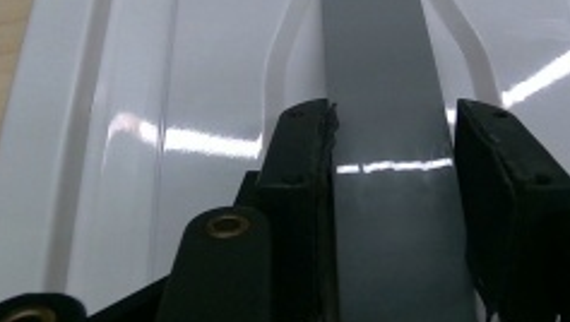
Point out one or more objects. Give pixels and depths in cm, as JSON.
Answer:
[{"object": "grey handle strip", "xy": [386, 145], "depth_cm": 9.1}]

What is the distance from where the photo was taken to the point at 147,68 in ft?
0.43

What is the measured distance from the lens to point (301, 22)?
123 millimetres

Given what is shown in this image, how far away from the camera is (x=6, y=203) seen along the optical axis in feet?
0.39

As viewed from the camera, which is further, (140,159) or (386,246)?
(140,159)

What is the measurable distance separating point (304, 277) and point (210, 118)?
5.4 centimetres

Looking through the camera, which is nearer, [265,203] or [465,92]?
[265,203]

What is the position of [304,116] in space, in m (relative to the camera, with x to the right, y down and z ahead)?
(0.004, -0.008, 0.090)

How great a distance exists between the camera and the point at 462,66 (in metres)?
0.11

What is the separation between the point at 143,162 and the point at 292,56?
4.2 cm

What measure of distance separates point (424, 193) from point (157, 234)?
0.175ft

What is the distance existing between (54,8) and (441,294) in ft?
0.38

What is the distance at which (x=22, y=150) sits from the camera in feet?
0.40

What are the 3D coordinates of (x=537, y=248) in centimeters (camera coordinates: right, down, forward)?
(3.5, 1.2, 6.9)

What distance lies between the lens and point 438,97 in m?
0.10

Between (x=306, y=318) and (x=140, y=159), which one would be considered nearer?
(x=306, y=318)

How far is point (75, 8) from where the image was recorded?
13.4cm

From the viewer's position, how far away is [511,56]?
0.12 metres
